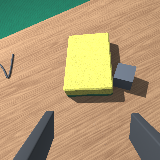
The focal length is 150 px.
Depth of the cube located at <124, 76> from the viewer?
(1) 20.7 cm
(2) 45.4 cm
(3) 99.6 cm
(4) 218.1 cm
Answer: 1
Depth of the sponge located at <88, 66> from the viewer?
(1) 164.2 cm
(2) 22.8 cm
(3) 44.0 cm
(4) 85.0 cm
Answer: 2
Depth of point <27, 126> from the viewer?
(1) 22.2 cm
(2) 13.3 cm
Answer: 1
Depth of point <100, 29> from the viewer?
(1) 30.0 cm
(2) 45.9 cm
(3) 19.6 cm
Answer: 1
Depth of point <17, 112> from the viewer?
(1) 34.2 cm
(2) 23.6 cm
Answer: 2
